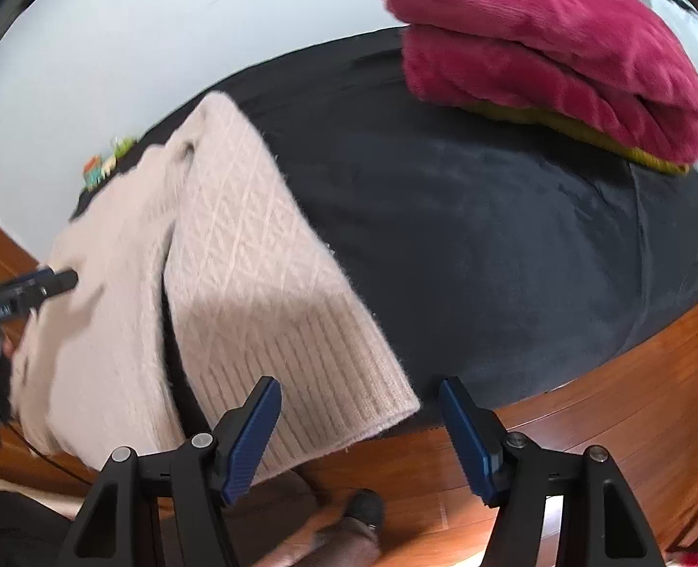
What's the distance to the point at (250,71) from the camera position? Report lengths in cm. 55.0 cm
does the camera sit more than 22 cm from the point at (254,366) no
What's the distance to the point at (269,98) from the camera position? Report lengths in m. 0.388 m
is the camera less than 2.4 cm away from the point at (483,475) no
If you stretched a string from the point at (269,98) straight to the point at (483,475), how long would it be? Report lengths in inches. 19.4 in
